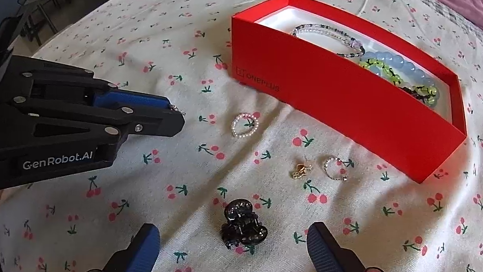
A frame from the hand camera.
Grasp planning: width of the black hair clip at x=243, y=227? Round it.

2 cm

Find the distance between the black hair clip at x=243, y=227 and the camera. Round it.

The depth is 12 cm.

